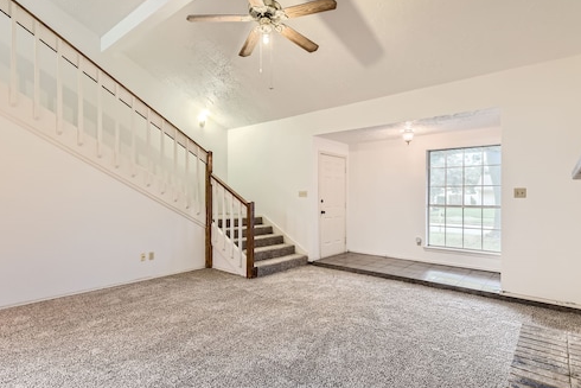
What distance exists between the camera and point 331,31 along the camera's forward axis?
377cm

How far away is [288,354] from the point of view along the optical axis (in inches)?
97.0

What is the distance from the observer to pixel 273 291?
4056mm

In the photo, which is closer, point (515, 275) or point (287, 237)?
point (515, 275)

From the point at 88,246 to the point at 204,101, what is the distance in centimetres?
339

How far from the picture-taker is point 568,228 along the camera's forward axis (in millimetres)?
3293

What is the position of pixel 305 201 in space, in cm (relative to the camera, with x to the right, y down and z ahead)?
(27, 13, 561)

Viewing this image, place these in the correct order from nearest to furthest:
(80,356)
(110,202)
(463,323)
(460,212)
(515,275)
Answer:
1. (80,356)
2. (463,323)
3. (515,275)
4. (110,202)
5. (460,212)

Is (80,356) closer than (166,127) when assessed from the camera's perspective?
Yes

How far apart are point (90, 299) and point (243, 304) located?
1805 millimetres

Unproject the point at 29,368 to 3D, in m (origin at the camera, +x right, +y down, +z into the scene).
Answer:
(-1.84, 1.23, 2.29)

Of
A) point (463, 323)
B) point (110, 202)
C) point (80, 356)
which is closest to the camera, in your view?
point (80, 356)

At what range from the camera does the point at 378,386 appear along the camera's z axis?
79.7 inches

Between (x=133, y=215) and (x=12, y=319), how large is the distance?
170cm

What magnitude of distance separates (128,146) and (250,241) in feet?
9.52

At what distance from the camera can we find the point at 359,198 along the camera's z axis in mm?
6248

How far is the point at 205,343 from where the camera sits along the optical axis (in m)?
2.66

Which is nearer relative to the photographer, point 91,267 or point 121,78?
point 91,267

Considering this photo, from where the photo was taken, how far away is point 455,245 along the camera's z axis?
509cm

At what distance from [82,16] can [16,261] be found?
3829 millimetres

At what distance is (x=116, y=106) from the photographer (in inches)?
219

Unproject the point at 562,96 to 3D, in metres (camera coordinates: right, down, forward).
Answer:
(2.89, -1.03, 3.31)

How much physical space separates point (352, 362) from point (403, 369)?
0.36 m
